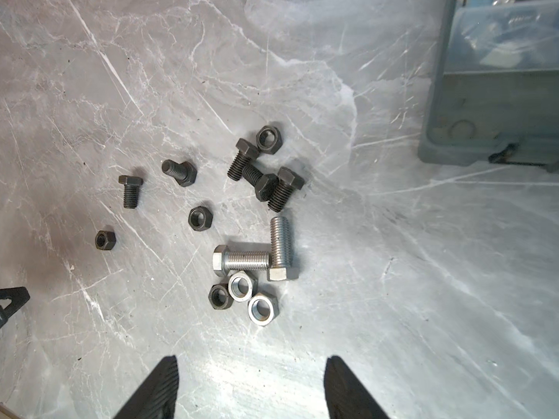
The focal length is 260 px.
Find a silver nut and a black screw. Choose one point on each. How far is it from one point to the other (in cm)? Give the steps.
Silver nut: pixel (263, 307), depth ≈ 22.4 cm
Black screw: pixel (132, 182), depth ≈ 28.1 cm
Difference across the image ≈ 17.7 cm
Depth difference = 28.1 − 22.4 = 5.7 cm
Distance = √(difference across the image² + depth difference²) = √(17.7² + 5.7²) = 18.6 cm
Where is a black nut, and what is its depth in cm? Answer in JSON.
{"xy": [199, 217], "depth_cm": 26.0}
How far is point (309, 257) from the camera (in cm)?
21.5
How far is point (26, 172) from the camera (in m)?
0.40
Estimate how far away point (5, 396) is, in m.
0.37
